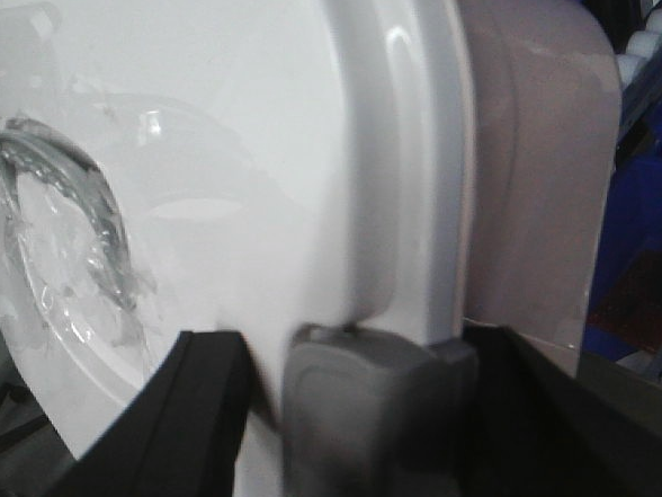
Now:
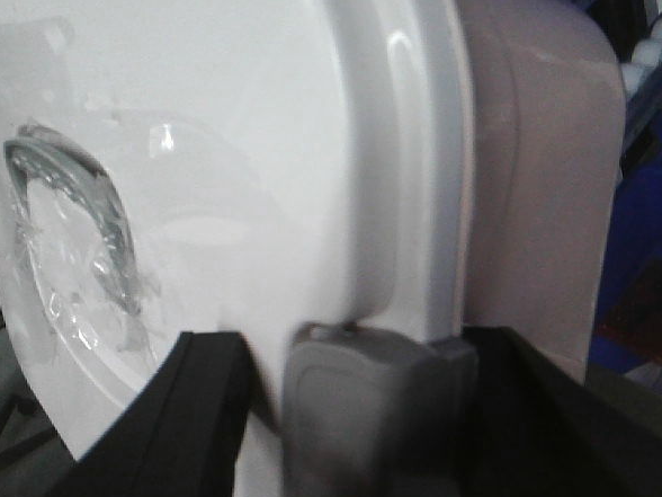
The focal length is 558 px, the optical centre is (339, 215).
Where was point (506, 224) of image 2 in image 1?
[505, 221]
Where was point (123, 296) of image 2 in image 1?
[117, 293]
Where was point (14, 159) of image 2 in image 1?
[2, 152]
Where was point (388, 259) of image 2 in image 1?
[389, 258]
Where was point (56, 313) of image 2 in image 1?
[48, 307]
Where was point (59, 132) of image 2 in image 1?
[48, 125]
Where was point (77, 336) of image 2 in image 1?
[70, 329]
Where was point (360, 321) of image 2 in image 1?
[360, 322]
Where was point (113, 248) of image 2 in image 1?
[106, 245]
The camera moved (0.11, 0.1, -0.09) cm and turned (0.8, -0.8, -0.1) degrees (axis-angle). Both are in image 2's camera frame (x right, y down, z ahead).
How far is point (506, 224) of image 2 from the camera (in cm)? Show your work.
Same point in image 1: (505, 221)
Lens distortion: small
With the camera's turn undone = (505, 221) rotated by (-0.8, 0.8, 0.1) degrees = (514, 229)
Parallax in x = 514 - 506 = 8 px, too small to triangulate
Estimated depth ≈ 10.6 cm
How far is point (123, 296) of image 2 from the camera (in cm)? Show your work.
Same point in image 1: (117, 293)
Lens distortion: small
With the camera's turn undone = (117, 293) rotated by (-0.8, 0.8, 0.1) degrees = (125, 300)
Parallax in y = 300 - 296 = 4 px, too small to triangulate
Estimated depth ≈ 15.5 cm
